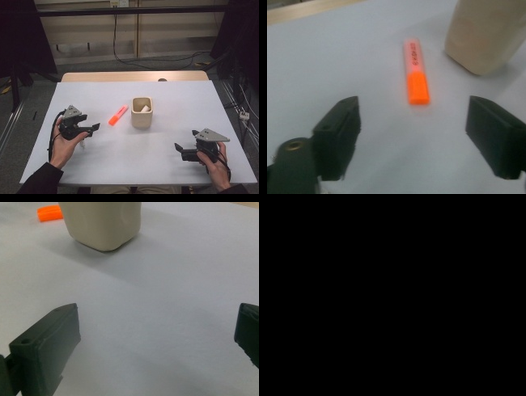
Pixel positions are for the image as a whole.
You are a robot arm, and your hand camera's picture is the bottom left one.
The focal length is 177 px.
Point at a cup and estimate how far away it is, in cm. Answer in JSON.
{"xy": [101, 221], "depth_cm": 19.2}
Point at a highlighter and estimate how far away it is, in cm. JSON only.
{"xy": [50, 212], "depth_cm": 28.1}
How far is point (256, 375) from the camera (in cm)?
12.8
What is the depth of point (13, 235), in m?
0.256
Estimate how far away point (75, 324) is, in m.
0.087
